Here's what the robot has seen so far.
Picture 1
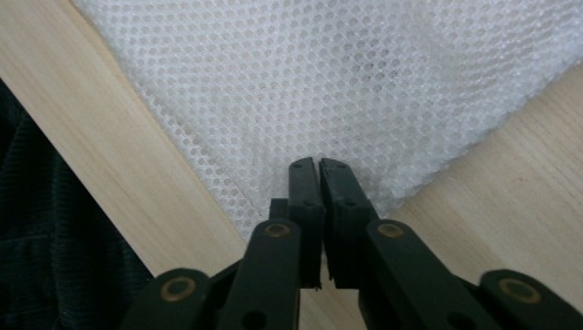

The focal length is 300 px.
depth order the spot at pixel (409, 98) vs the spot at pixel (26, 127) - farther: spot at pixel (26, 127)
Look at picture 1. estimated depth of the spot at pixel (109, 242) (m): 0.156
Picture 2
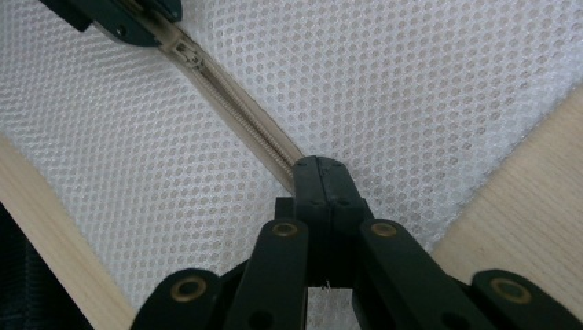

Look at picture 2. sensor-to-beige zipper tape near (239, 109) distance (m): 0.103
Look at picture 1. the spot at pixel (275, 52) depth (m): 0.104
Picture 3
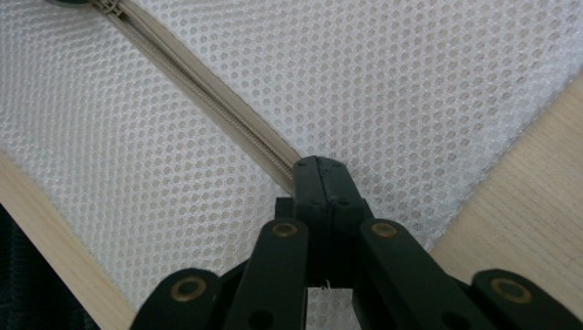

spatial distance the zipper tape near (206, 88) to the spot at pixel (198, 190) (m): 0.042
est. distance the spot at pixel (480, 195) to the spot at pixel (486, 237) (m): 0.014
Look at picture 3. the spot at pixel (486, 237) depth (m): 0.101
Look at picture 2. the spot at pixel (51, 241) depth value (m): 0.131
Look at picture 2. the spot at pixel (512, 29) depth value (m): 0.104
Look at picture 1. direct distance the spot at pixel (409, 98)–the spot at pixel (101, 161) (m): 0.126
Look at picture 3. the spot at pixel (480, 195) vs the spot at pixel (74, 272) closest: spot at pixel (480, 195)
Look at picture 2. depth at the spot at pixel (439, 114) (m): 0.106
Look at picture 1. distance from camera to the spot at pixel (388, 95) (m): 0.093
